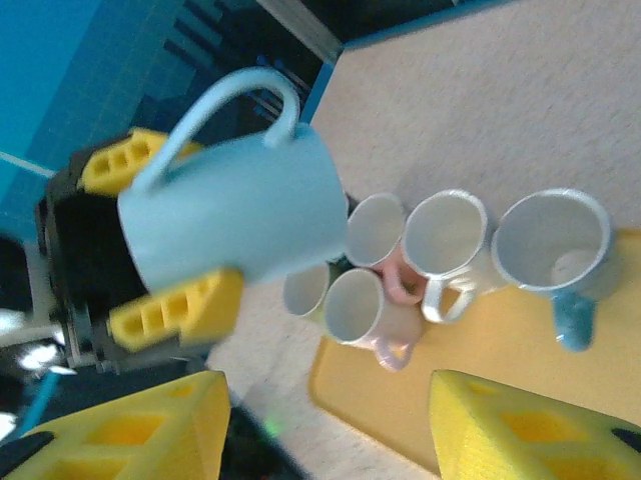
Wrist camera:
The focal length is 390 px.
Once the photo is flipped left to right, which side of the frame holds the yellow tray @ <481, 350>, right or left?
=> left
If a detector's box for the light blue mug @ <250, 201> landed squarely on the white mug @ <446, 235>, is the box displaced to the left or right of where it belongs?
=> right
A horizontal scan of the image sees the light blue mug @ <250, 201> before the white mug @ <446, 235>. At which edge, left or right, does the scan finish?
=> right
A vertical line starts at the photo's centre and slides sideways. To reach a side edge without ever crossing the yellow tray @ <481, 350>, which way should it slide, left or right?
=> left
